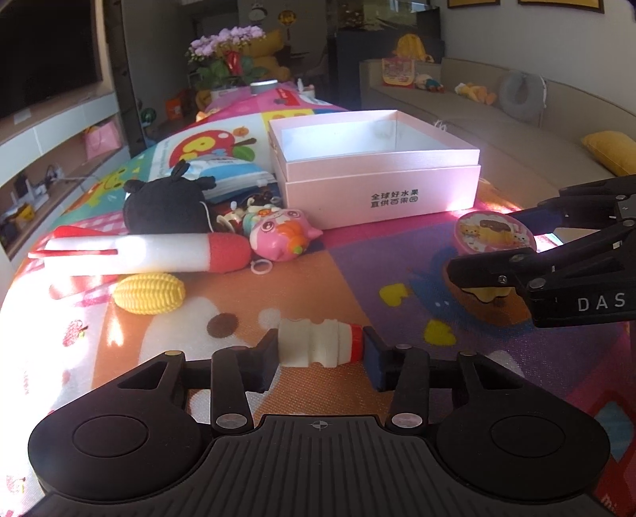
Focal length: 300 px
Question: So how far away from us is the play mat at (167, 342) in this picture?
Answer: 18.1 centimeters or so.

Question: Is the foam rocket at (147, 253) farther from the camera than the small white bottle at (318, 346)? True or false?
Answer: True

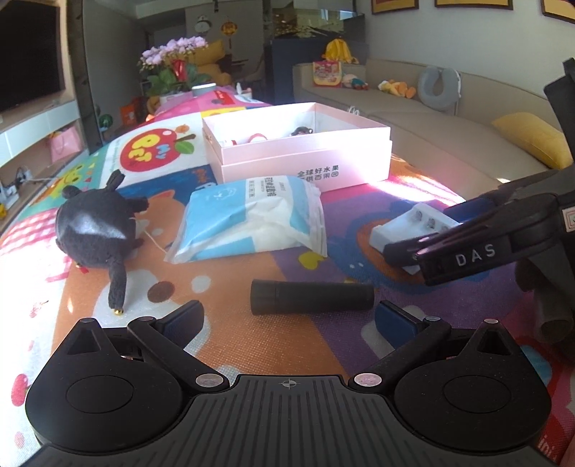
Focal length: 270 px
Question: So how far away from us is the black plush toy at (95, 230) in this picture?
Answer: 17.5 centimeters or so.

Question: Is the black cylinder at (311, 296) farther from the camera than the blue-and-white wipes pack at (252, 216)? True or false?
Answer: False

